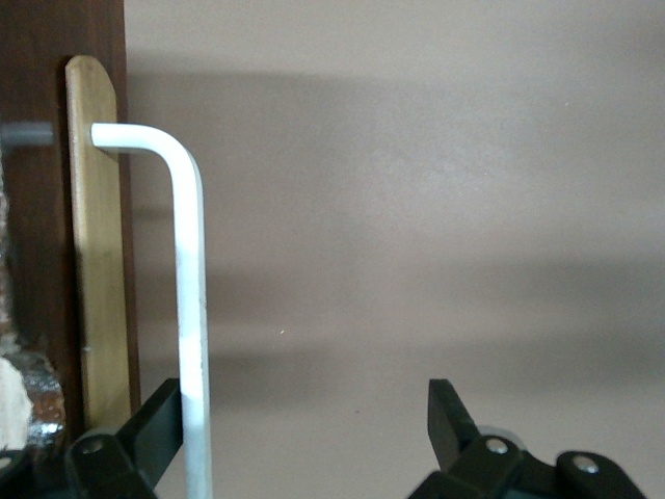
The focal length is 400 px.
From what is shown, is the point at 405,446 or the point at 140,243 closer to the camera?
the point at 140,243

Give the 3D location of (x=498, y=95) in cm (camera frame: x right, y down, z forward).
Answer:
(11.2, -11.0, 27.6)

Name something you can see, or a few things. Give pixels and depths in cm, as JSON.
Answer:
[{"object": "bar", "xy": [189, 313], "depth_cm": 12.8}]

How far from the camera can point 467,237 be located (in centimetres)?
28.2

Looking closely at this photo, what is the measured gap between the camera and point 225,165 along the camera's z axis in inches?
10.61

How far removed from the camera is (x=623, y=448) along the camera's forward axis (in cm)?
30.0

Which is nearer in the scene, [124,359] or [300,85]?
[124,359]

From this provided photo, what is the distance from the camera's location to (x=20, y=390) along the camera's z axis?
0.363 ft

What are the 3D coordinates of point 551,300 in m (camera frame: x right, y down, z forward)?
(0.155, 0.034, 0.288)

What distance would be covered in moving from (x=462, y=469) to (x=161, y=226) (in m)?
0.24

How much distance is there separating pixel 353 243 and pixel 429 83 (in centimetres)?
12.1

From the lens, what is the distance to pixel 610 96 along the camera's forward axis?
0.28 meters

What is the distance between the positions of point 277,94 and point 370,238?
11.5 cm

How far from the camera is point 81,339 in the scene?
5.12 inches

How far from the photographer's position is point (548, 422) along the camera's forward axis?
0.29 meters

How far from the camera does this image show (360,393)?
0.937 feet

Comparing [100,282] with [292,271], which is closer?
[100,282]

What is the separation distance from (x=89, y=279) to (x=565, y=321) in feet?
0.97
